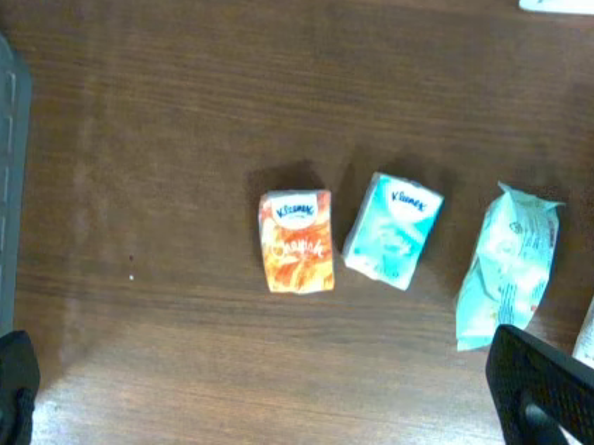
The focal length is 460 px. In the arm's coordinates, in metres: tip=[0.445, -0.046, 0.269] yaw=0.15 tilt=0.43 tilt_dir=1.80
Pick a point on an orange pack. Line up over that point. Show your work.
Orange pack: at (294, 211)
Where the gripper would land: (278, 229)
Offset right in the image ≈ 0.012 m
Offset up in the image ≈ 0.014 m
Image right, in the arm's axes = (cos(yaw), sin(yaw)) = (cos(0.15), sin(0.15)) = (0.989, 0.149)
Image up, in the arm's axes = (-sin(yaw), cos(yaw)) = (-0.149, 0.989)
Move = offset right × image right + offset up × image up = 0.012 × (0.989, 0.149) + 0.014 × (-0.149, 0.989) = (0.010, 0.016) m
Goal = tip + move = (0.445, -0.046) + (0.010, 0.016) = (0.455, -0.030) m
Length of the move = √(0.010² + 0.016²) = 0.019 m
Already lined up (within 0.02 m)? 0.019 < 0.02, so yes
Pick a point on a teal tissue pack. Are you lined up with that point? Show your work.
Teal tissue pack: at (400, 206)
Where the gripper would land: (278, 229)
Offset right in the image ≈ 0.090 m
Offset up in the image ≈ 0.020 m
Image right, in the arm's axes = (cos(yaw), sin(yaw)) = (cos(0.15), sin(0.15)) = (0.989, 0.149)
Image up, in the arm's axes = (-sin(yaw), cos(yaw)) = (-0.149, 0.989)
Move = offset right × image right + offset up × image up = 0.090 × (0.989, 0.149) + 0.020 × (-0.149, 0.989) = (0.086, 0.033) m
Goal = tip + move = (0.445, -0.046) + (0.086, 0.033) = (0.531, -0.013) m
Length of the move = √(0.086² + 0.033²) = 0.092 m
Lined up (within 0.02 m)? 0.092 ≥ 0.02, so no
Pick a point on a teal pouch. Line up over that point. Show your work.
Teal pouch: at (507, 278)
Where the gripper would land: (278, 229)
Offset right in the image ≈ 0.164 m
Offset up in the image ≈ -0.031 m
Image right, in the arm's axes = (cos(yaw), sin(yaw)) = (cos(0.15), sin(0.15)) = (0.989, 0.149)
Image up, in the arm's axes = (-sin(yaw), cos(yaw)) = (-0.149, 0.989)
Move = offset right × image right + offset up × image up = 0.164 × (0.989, 0.149) + (-0.031) × (-0.149, 0.989) = (0.167, -0.006) m
Goal = tip + move = (0.445, -0.046) + (0.167, -0.006) = (0.612, -0.052) m
Length of the move = √(0.167² + (-0.006)²) = 0.167 m
Already lined up (within 0.02 m)? 0.167 ≥ 0.02, so no
